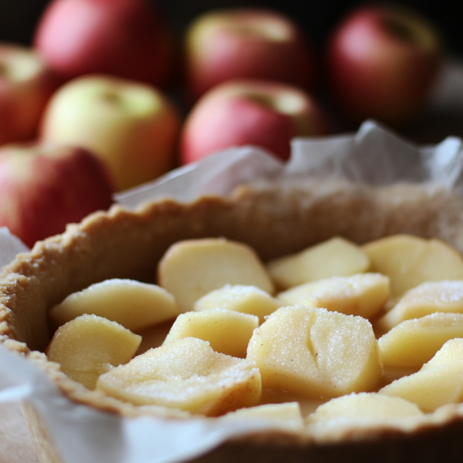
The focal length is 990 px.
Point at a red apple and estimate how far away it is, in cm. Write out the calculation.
Position in the image: (250, 118)
Edges: (182, 129), (321, 109)
Apparent size = sqrt((321 - 182)^2 + (129 - 109)^2) = 140 px
Actual size ≈ 7.4 cm
Distance from the camera = focal length * actual size / apparent size = 990 * 7.4 / 140 = 52.3 cm
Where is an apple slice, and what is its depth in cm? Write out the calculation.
Position in the image: (185, 379)
Edges: (101, 376), (260, 383)
Apparent size = sqrt((260 - 101)^2 + (383 - 376)^2) = 159 px
Actual size ≈ 5.1 cm
Distance from the camera = focal length * actual size / apparent size = 990 * 5.1 / 159 = 31.8 cm
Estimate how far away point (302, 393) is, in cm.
32.9
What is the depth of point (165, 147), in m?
0.541
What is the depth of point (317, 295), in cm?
36.8
